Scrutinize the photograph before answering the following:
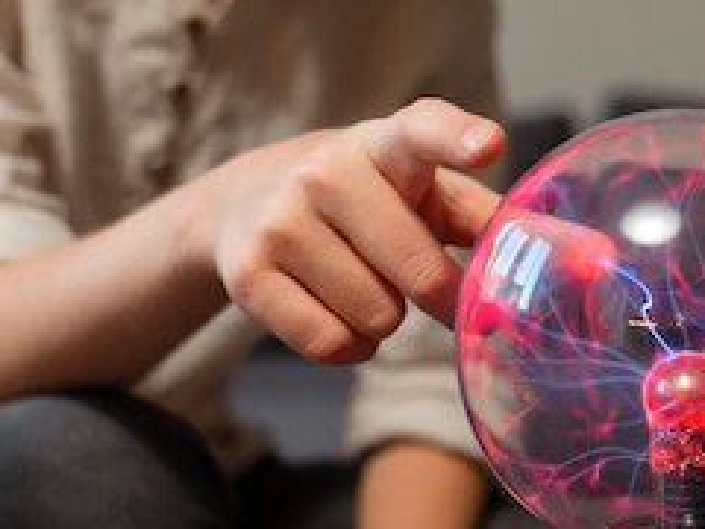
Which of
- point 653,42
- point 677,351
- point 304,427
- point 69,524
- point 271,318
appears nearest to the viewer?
point 677,351

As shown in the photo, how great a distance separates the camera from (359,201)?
31.9 inches

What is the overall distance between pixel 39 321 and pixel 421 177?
33 cm

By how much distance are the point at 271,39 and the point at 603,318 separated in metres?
0.70

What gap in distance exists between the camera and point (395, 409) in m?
1.37

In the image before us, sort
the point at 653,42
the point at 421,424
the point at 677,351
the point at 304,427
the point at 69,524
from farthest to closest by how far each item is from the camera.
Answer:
1. the point at 653,42
2. the point at 304,427
3. the point at 421,424
4. the point at 69,524
5. the point at 677,351

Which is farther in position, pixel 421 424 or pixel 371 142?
pixel 421 424

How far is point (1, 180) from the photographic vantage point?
3.78ft

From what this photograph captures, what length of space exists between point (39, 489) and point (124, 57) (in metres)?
0.39

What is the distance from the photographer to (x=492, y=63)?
1.48m

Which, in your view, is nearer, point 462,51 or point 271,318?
point 271,318

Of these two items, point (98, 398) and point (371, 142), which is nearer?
point (371, 142)

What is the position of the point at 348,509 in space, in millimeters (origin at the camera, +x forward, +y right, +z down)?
(1349, -4, 186)

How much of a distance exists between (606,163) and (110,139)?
2.19ft

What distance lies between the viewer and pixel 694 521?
71 centimetres

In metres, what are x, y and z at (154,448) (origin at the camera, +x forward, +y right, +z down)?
(1.10, -0.12, 0.11)

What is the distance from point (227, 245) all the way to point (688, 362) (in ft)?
0.86

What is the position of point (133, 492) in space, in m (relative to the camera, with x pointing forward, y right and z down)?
(1.06, -0.13, 0.13)

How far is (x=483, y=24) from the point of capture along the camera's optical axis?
1.47 m

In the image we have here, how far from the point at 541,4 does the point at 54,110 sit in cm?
188

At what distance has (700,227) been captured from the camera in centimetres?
70

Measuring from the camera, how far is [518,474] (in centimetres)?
76

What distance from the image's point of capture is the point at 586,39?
10.0 ft
